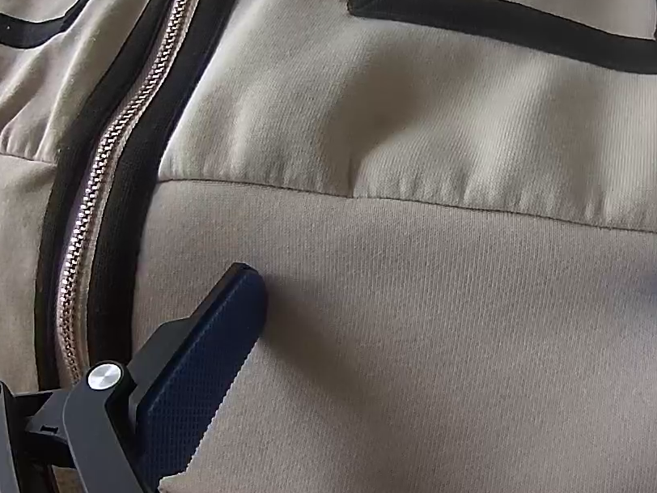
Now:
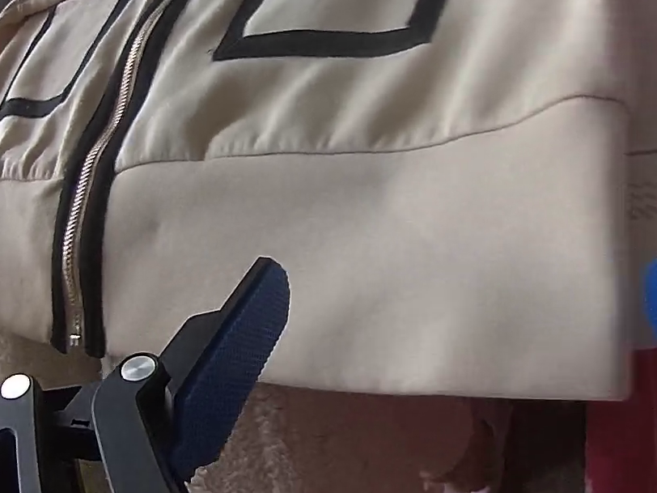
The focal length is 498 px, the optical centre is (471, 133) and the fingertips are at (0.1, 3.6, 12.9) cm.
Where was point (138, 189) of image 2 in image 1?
[214, 227]
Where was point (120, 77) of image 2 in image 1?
[166, 6]
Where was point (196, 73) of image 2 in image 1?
[323, 29]
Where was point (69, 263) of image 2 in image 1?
[68, 316]
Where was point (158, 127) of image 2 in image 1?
[259, 117]
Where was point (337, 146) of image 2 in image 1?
[618, 217]
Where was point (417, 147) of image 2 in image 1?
out of view
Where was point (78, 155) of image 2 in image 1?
[86, 127]
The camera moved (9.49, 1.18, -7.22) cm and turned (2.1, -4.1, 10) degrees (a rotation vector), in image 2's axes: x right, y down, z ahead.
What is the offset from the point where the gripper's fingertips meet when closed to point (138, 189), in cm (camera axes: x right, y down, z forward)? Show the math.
Match in image 1: (214, 227)
Lens distortion: too large to triangulate
Estimated depth ≈ 18.2 cm
Right of the camera ≈ -14.6 cm
Down from the camera ≈ 2.5 cm
Offset = (right, down, depth) − fingertips = (-14.6, 2.5, 18.2) − (0.1, 3.6, 12.9) = (-14.7, -1.1, 5.3) cm
Between the fingers? no
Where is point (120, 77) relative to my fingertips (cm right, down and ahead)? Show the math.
Match in image 1: (166, 6)
Lens distortion: too large to triangulate
Estimated depth ≈ 22.8 cm
Right of the camera ≈ -19.8 cm
Down from the camera ≈ -3.2 cm
Offset = (right, down, depth) − fingertips = (-19.8, -3.2, 22.8) − (0.1, 3.6, 12.9) = (-19.9, -6.8, 9.9) cm
Between the fingers? no
